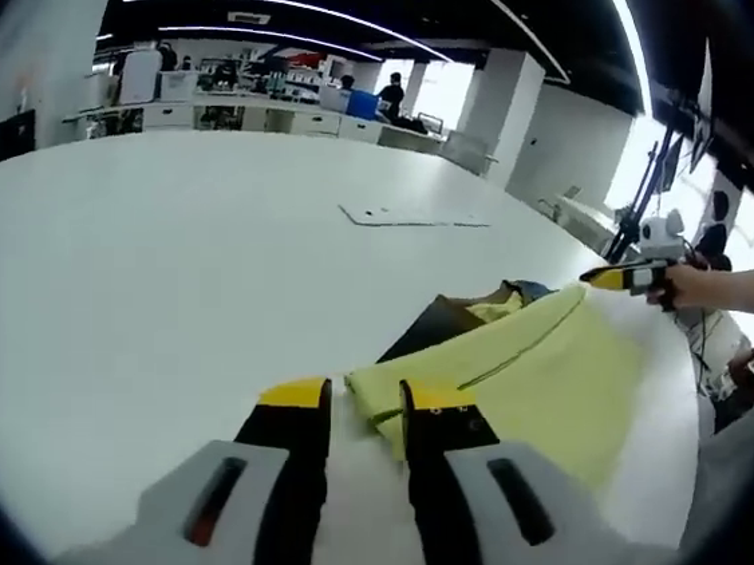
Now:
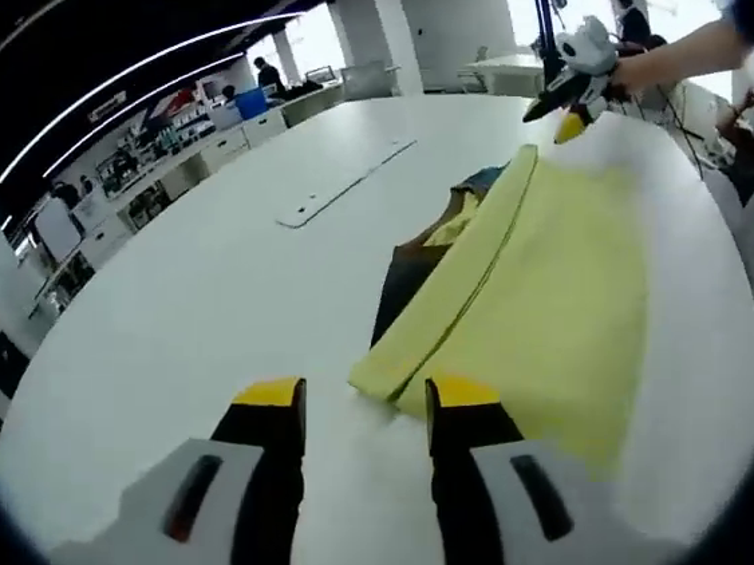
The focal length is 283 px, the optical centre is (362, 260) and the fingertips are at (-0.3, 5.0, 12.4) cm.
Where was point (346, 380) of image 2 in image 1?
[345, 378]
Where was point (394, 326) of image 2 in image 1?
[407, 358]
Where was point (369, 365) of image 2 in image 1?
[373, 378]
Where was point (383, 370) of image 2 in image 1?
[382, 389]
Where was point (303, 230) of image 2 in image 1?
[362, 231]
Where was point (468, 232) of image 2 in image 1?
[504, 322]
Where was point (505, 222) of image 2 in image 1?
[536, 333]
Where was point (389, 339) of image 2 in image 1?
[398, 366]
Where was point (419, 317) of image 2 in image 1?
[433, 365]
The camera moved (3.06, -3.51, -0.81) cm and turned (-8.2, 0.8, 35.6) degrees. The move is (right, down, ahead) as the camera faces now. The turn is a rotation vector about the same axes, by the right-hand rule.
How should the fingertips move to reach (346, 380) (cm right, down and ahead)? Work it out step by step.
In image 1: (345, 378)
Lens distortion: small
With the camera's turn undone = (345, 378) rotated by (8.2, -0.8, -35.6) degrees = (399, 325)
Parallax in y = 325 - 380 = -55 px
Pixels from centre = 325 - 260 = 65 px
Depth = (focal length × move down - pixels from centre × move ahead) / parallax = (283 × (-3.51) - 65 × (-0.81)) / (-55) = (-993.33 - (-52.65)) / (-55) = -940.68 / (-55) = 17.1 cm
Right of the camera ≈ -1.1 cm
Down from the camera ≈ 7.8 cm
Offset = (right, down, depth) - fingertips = (-1.1, 7.8, 17.1) - (-0.3, 5.0, 12.4) = (-0.8, 2.8, 4.7) cm
Between the fingers? no
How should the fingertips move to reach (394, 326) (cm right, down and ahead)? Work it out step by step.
In image 1: (407, 358)
Lens distortion: small
With the camera's turn undone = (407, 358) rotated by (8.2, -0.8, -35.6) degrees = (437, 275)
Parallax in y = 275 - 326 = -51 px
Pixels from centre = 275 - 260 = 15 px
Depth = (focal length × move down - pixels from centre × move ahead) / parallax = (283 × (-3.51) - 15 × (-0.81)) / (-51) = (-993.33 - (-12.15)) / (-51) = -981.18 / (-51) = 19.2 cm
Right of the camera = (x - centre x) × depth / focal length = (394 - 362) × 19.2 / 283 = 2.2 cm
Down from the camera = (y - centre y) × depth / focal length = (326 - 260) × 19.2 / 283 = 4.5 cm
Offset = (right, down, depth) - fingertips = (2.2, 4.5, 19.2) - (-0.3, 5.0, 12.4) = (2.5, -0.5, 6.8) cm
Between the fingers? no
